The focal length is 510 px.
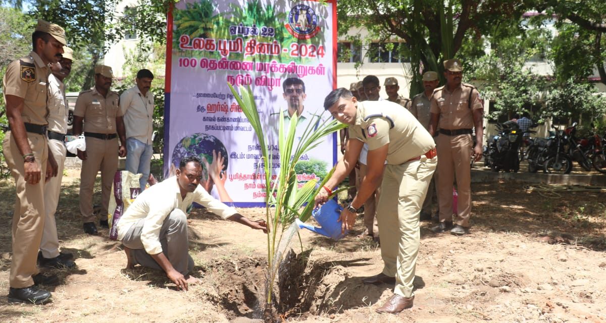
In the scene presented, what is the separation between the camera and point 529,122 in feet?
43.5

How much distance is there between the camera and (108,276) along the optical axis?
4.21m

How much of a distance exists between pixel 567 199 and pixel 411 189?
593 cm

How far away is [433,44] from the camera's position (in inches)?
324

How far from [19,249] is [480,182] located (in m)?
9.39

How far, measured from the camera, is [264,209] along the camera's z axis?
23.3 ft

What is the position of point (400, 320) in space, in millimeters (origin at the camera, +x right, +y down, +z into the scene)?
(678, 1112, 3576)

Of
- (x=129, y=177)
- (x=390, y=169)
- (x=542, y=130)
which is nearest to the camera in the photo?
(x=390, y=169)

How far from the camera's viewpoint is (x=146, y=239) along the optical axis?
12.3 ft

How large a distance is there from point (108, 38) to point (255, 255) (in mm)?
5427

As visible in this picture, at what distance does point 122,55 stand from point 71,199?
1986cm

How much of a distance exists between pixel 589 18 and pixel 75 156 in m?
10.2

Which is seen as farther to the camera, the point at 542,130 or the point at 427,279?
the point at 542,130

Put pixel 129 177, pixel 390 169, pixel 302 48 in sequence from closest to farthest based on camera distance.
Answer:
pixel 390 169 → pixel 129 177 → pixel 302 48

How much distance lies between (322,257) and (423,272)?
1.03 metres

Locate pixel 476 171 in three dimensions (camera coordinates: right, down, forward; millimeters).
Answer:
(3955, 225, 11688)

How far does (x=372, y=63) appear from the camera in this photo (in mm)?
24844

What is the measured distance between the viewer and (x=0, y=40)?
648 inches

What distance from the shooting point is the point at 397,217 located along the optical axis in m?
3.98

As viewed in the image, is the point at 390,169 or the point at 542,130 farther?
the point at 542,130

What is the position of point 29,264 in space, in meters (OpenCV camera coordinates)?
(-1.92, 0.72, 3.59)

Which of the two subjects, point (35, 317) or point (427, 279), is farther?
point (427, 279)

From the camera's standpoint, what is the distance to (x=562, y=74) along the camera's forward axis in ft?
36.4
